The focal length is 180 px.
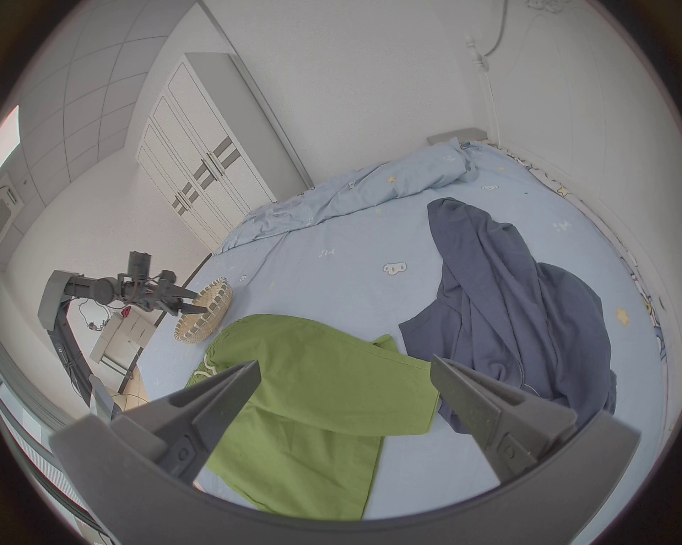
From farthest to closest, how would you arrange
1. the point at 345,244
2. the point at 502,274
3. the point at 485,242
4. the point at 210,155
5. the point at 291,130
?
the point at 291,130, the point at 210,155, the point at 345,244, the point at 485,242, the point at 502,274

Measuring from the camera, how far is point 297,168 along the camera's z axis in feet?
5.36

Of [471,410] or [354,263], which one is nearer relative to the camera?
[471,410]

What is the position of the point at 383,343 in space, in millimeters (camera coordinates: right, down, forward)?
(69, 112, 279)

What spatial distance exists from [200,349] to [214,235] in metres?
1.94

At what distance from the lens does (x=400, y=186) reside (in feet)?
1.93

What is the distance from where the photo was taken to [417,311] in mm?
300

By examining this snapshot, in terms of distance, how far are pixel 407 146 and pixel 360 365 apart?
1613 millimetres

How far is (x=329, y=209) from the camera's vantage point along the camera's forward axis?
0.72 metres

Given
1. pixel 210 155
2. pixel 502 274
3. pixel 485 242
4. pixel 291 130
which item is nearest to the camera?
pixel 502 274

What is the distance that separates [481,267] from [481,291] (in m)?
0.05

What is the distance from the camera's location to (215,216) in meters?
1.68

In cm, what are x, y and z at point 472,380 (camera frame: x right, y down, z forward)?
(5.4, 4.4, 5.9)

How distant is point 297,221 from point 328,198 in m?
0.17

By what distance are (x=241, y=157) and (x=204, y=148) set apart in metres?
0.41

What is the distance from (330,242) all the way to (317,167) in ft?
4.50

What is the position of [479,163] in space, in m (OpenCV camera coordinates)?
(0.550, -0.436, 0.552)

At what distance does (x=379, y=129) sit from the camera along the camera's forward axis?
1.22 metres

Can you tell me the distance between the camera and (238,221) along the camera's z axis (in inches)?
65.78

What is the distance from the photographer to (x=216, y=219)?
1713mm

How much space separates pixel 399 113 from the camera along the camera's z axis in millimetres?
1092

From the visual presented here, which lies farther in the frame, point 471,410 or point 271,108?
point 271,108

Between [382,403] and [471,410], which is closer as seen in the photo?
[471,410]
